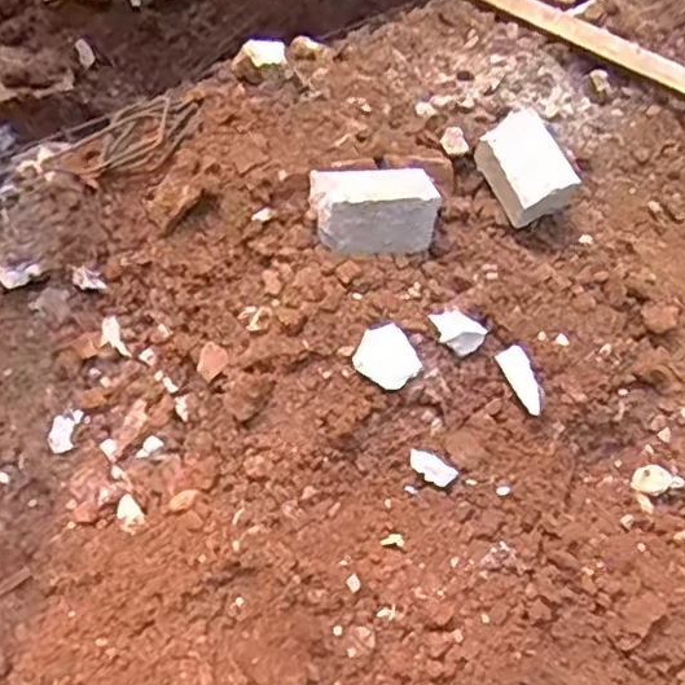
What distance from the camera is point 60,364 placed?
3.913 feet

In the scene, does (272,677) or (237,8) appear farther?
(237,8)

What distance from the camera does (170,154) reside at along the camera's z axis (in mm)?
1231

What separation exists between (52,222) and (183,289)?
257mm

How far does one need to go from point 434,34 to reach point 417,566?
43.52 inches

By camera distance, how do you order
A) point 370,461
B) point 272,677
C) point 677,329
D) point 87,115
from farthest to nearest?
point 87,115, point 677,329, point 370,461, point 272,677

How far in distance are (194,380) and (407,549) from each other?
400mm

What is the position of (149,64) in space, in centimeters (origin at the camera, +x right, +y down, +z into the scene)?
(-60.4, -87.7, 252.1)

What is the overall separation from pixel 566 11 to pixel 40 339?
4.022 feet

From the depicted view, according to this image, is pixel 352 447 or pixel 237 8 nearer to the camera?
pixel 352 447

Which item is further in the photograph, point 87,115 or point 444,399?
point 87,115

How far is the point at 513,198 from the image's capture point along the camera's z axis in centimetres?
127.2

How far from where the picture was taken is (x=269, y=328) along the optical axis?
3.583ft

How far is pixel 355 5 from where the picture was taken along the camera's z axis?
2752 millimetres

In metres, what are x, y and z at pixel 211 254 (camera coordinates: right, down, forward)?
(-0.194, -0.131, 1.169)

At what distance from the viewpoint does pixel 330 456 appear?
1070mm

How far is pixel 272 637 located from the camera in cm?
98.8

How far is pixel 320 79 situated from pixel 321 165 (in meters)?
0.319

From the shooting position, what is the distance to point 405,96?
140.1 cm

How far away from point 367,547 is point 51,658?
46.6 cm

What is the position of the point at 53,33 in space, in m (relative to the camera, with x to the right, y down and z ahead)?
(-0.842, -0.905, 2.372)

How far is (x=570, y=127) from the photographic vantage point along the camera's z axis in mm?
1426

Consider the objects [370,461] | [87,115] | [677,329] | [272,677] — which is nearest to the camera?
[272,677]
